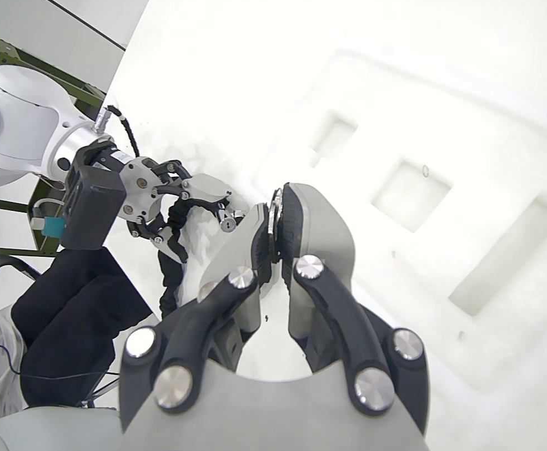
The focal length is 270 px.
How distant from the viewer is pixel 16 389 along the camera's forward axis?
2.164ft

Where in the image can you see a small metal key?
(274, 224)

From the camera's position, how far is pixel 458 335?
0.21 m

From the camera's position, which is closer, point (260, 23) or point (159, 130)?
point (260, 23)

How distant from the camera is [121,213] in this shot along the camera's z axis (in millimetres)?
317

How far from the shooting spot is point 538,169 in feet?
0.62

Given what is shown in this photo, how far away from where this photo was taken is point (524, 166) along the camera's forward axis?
0.635 feet

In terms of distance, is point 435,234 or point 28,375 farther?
point 28,375

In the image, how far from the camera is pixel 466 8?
8.81 inches

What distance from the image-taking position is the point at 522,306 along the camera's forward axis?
0.19 meters

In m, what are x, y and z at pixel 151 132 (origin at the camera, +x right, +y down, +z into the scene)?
(-0.231, -0.171, 0.486)

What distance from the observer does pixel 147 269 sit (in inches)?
17.53

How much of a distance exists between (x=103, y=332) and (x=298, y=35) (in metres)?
0.79

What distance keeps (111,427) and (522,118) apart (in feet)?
2.14

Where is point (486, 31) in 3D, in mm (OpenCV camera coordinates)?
(197, -180, 213)

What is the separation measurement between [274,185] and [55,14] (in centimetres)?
201.4

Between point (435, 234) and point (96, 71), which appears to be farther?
point (96, 71)

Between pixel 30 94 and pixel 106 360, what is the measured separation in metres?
0.71
